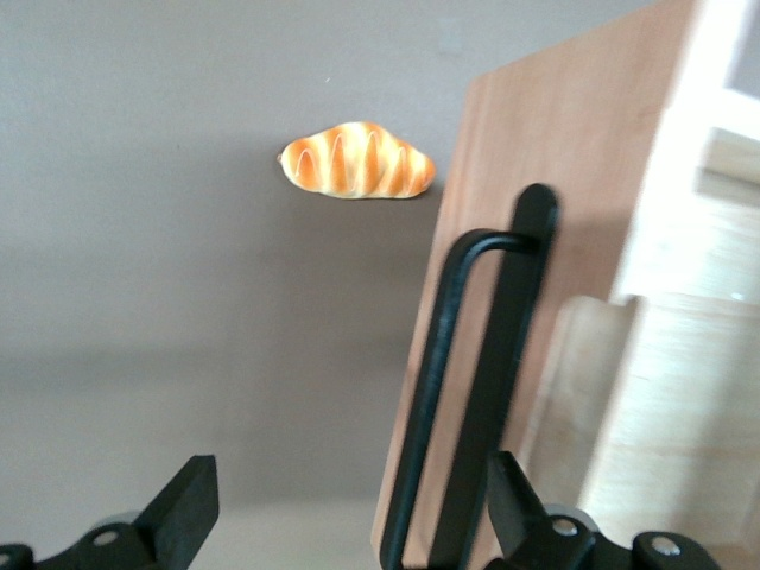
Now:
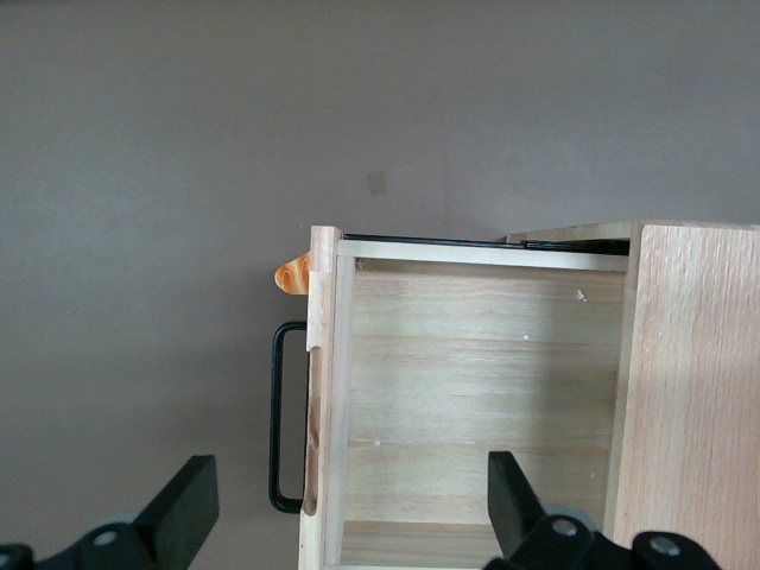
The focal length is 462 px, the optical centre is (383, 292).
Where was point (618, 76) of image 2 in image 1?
out of view
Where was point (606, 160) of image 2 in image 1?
hidden
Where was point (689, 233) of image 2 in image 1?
out of view
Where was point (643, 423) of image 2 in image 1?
out of view
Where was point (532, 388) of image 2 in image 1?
[723, 369]
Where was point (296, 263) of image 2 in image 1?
[323, 139]
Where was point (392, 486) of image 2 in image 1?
hidden
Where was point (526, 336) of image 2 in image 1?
[739, 294]
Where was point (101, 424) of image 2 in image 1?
out of view
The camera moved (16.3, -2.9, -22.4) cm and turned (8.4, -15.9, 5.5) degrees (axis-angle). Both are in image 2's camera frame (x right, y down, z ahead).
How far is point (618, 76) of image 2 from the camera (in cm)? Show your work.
In image 1: out of view, so can't triangulate
Depth by eye ≈ 63.3 cm
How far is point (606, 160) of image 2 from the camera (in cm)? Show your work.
In image 1: hidden, so can't triangulate
Depth by eye ≈ 64.2 cm
